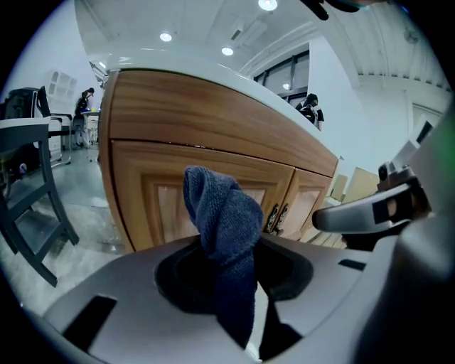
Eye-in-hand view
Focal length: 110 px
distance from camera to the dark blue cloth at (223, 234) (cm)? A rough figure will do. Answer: About 6cm.
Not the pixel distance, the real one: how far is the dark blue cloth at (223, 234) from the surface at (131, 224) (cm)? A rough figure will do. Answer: About 14cm.
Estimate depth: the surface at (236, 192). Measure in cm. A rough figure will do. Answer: About 8cm.
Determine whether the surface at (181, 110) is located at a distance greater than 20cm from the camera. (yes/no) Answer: No.
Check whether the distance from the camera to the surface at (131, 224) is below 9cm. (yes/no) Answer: No.
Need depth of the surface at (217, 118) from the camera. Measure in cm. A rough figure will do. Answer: About 11cm.
